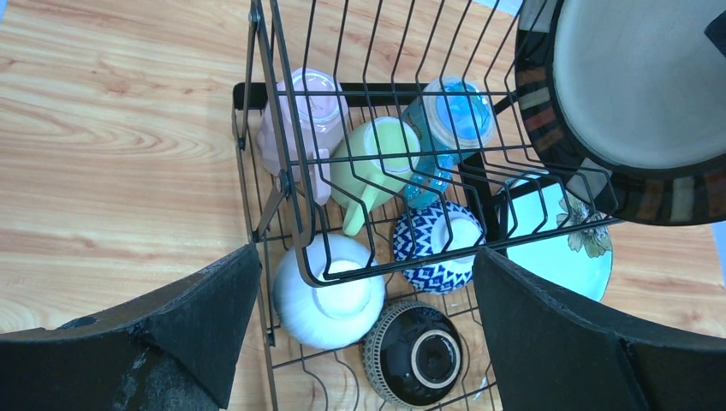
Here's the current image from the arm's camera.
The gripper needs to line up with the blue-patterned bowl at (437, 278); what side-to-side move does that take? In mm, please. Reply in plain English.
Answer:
Measured left/right from the fingertips, the blue-patterned bowl at (437, 278) sits 75 mm right.
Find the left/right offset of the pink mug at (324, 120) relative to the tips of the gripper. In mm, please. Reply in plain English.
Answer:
For the fingers to line up with the pink mug at (324, 120), the hand should shift 39 mm left.
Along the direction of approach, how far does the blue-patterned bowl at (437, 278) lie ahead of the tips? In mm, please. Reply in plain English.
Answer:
To be level with the blue-patterned bowl at (437, 278), the gripper must still advance 116 mm.
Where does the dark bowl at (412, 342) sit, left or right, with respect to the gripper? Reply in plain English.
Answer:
Measured against the claw, the dark bowl at (412, 342) lies right.
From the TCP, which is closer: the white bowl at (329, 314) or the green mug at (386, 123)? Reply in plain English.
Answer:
Of the white bowl at (329, 314) and the green mug at (386, 123), the one the claw is nearest to is the white bowl.
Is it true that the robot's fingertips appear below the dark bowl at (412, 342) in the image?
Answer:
No.
